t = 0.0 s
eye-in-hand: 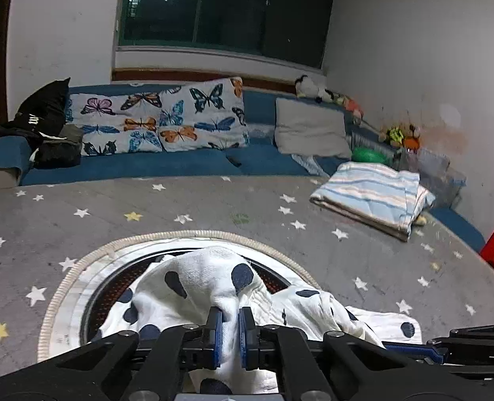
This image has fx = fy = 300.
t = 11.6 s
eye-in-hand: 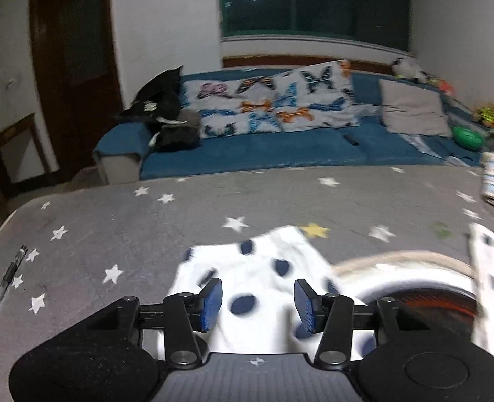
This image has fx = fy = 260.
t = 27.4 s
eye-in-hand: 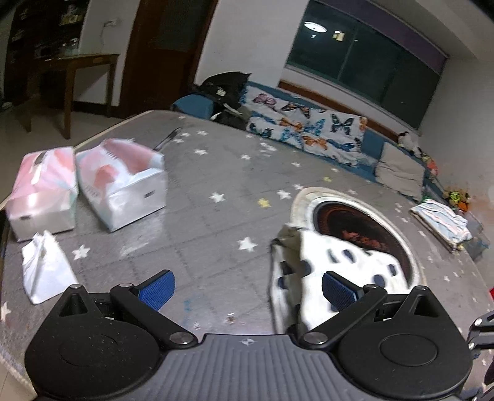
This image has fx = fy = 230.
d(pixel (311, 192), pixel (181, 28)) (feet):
7.9
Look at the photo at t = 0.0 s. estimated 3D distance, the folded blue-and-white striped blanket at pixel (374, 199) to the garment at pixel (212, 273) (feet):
1.5
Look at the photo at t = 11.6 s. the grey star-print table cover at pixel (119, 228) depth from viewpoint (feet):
0.9
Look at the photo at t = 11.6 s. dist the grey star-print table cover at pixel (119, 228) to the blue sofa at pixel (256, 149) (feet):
3.4
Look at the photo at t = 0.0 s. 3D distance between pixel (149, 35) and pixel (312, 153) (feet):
5.8
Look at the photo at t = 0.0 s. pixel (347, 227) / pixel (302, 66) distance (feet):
8.9
